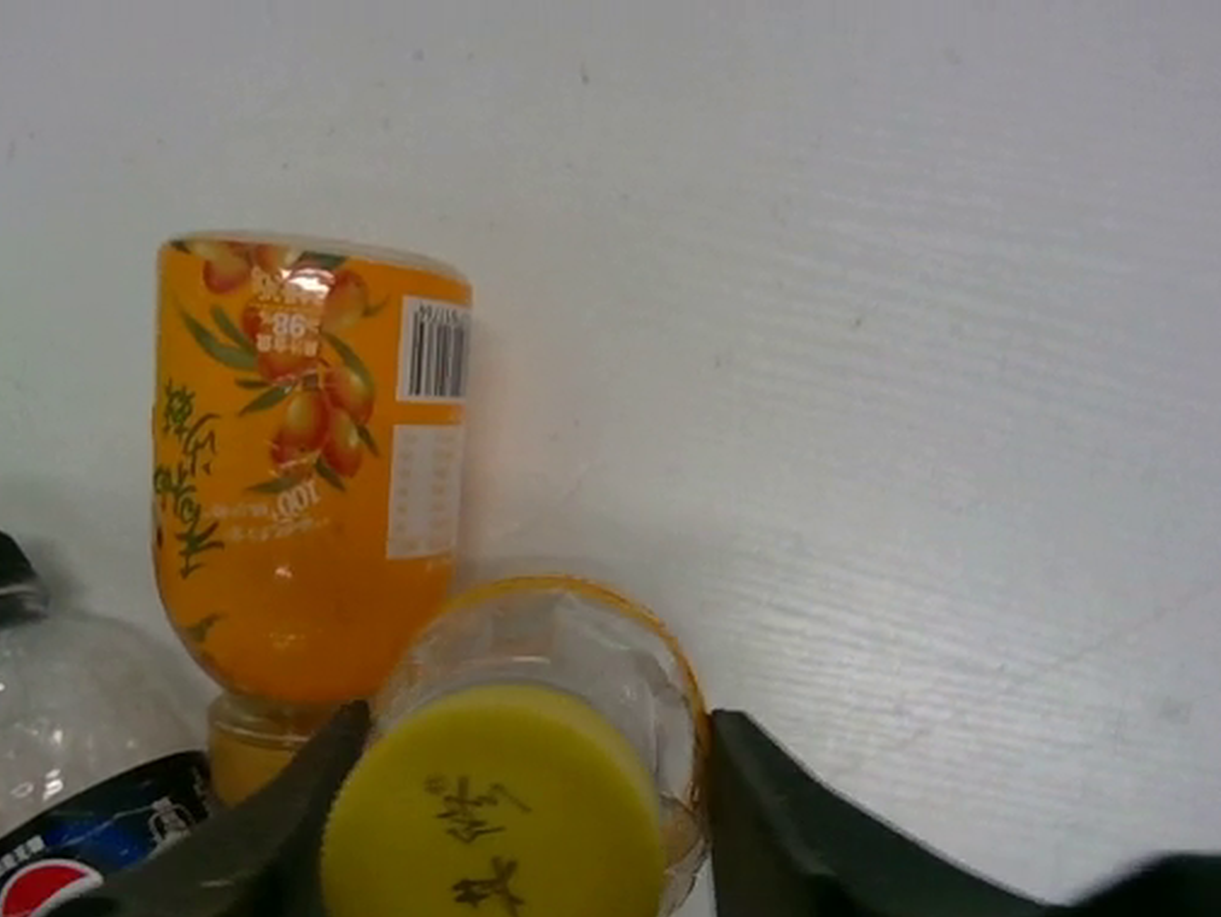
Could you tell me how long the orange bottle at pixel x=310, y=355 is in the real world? Approximately 0.096 m.
